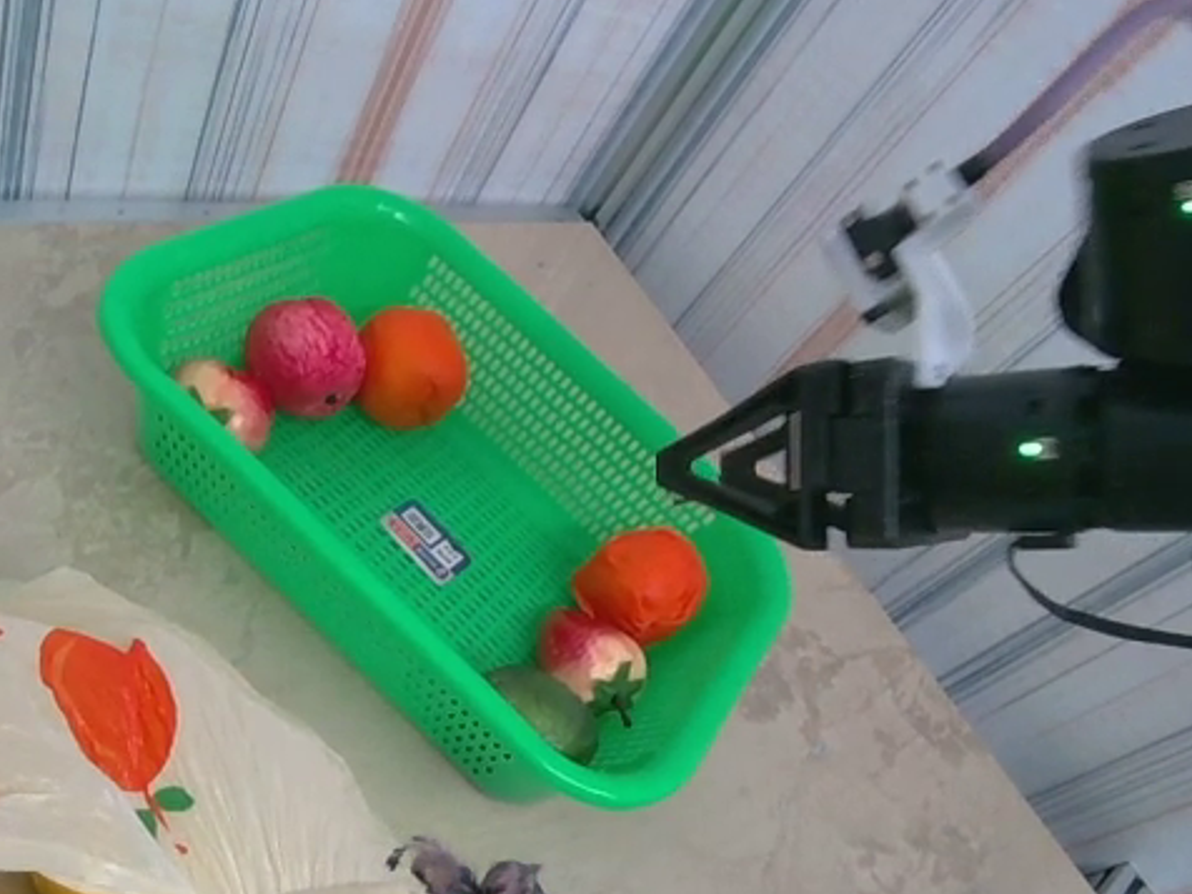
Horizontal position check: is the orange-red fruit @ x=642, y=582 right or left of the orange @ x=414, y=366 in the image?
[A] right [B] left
[A]
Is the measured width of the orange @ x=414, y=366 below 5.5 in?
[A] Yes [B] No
[A]
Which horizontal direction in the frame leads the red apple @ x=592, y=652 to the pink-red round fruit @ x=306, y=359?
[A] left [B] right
[A]
